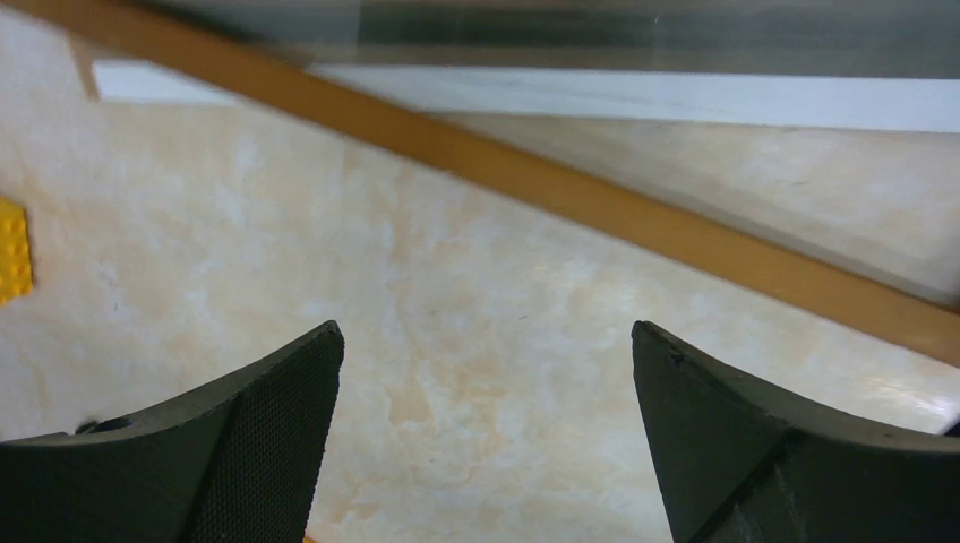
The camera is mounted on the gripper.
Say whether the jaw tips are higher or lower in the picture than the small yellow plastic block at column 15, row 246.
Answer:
Lower
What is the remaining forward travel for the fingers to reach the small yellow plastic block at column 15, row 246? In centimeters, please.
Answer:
Roughly 11.6 centimeters
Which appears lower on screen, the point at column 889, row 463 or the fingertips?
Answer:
The point at column 889, row 463
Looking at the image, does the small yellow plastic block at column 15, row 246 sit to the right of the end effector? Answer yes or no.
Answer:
No
